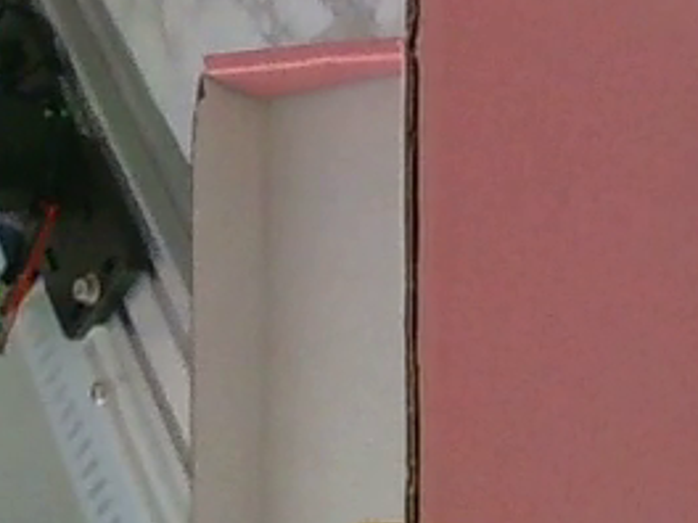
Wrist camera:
### What's the depth of the surface at <181, 297> in this frame (inches)?
Approximately 18.7 inches

### What distance is there between the surface at <178, 500> and the surface at <152, 460> (inches)?
Approximately 1.0 inches

### What depth does the camera see the surface at <67, 347> at (inches)?
Approximately 21.3 inches

### I need to know: is the surface at <159, 281> over 9.1 inches from the camera?
Yes

### Determine whether the surface at <178, 500> is positioned at a distance of less than 30 inches from the camera.
Yes

### Judge whether the surface at <167, 416> lies more than 40 inches away from the camera.
No

### Tell me the distance between the camera and the surface at <152, 460>. [inches]
Approximately 19.1 inches

